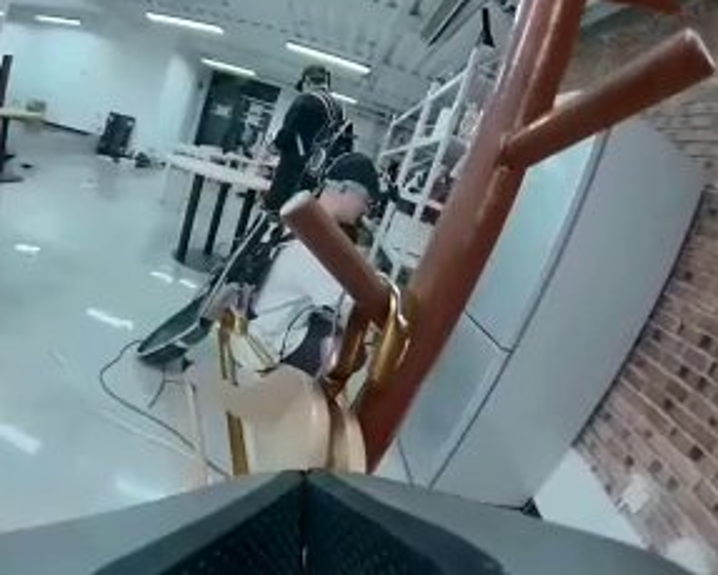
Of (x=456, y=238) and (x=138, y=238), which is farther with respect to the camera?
(x=138, y=238)

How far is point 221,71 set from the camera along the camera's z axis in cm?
462.9

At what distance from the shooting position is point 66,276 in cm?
179.7

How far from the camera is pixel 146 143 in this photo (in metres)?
4.549

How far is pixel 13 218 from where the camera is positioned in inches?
85.68

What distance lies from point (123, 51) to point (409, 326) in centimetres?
591.2

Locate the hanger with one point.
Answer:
[276,431]

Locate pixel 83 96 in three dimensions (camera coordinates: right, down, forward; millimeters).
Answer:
(-3746, -2700, 4079)

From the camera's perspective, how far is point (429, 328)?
0.191 m

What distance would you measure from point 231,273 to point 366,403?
3.842ft

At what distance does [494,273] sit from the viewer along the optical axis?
1333 millimetres

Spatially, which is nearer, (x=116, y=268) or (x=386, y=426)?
(x=386, y=426)

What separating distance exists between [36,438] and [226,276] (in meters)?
0.840

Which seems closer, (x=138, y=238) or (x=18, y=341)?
(x=18, y=341)

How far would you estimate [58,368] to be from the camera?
46.52 inches

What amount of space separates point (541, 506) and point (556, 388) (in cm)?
55.8

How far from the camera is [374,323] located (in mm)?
192

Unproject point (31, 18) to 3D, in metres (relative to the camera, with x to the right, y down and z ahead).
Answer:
(-4.591, -3.959, 3.525)
